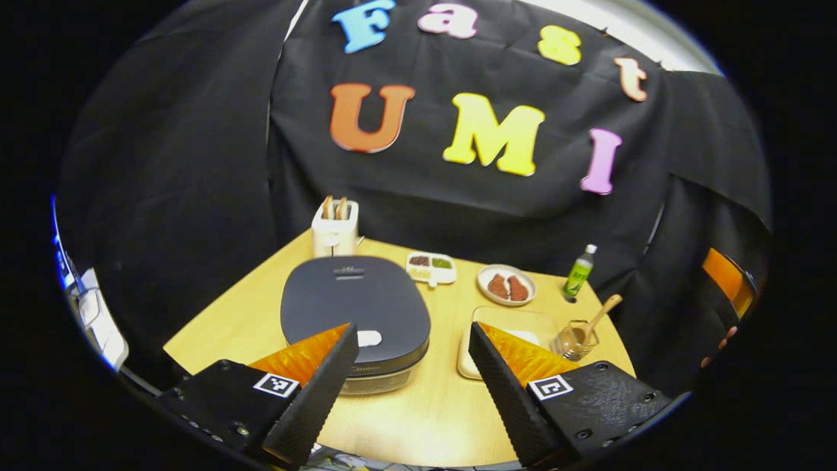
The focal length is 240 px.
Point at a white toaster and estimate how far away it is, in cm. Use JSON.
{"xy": [334, 227], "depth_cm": 56.0}
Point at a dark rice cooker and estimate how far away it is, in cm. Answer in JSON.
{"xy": [353, 310], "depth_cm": 28.2}
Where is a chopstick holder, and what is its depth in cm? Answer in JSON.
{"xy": [572, 340], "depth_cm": 35.7}
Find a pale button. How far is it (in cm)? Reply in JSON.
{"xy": [369, 338], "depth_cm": 24.0}
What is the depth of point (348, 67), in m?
0.710
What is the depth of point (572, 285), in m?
0.607
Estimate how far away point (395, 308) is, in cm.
30.0
